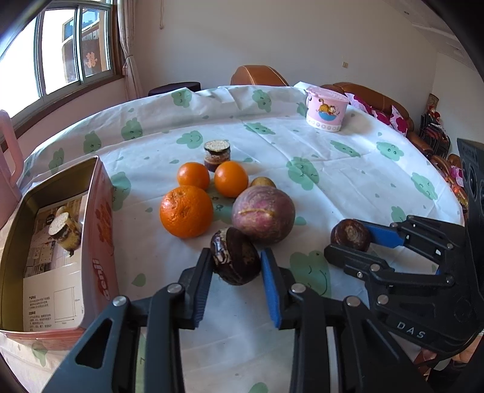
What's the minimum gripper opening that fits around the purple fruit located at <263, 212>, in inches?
2
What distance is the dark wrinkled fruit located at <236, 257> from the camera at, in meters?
0.11
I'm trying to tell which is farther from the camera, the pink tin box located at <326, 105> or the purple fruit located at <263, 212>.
pink tin box
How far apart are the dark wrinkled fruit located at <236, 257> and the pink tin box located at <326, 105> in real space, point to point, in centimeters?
36
